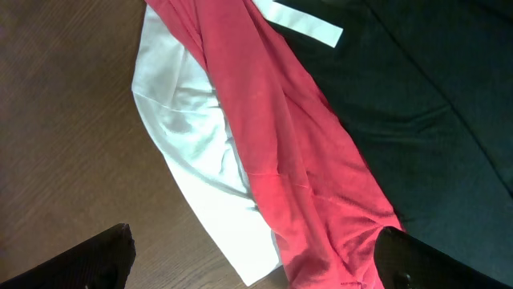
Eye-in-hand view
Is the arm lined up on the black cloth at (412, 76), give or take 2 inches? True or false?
False.
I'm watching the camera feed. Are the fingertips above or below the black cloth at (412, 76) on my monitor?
Below.
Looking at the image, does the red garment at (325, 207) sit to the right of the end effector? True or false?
True.
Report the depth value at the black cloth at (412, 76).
7.8 inches.
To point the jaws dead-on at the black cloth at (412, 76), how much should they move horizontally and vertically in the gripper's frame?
4.7 inches right / 1.4 inches up.
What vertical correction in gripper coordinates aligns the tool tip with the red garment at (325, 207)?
2.9 inches down.
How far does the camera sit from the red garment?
8.9 inches.
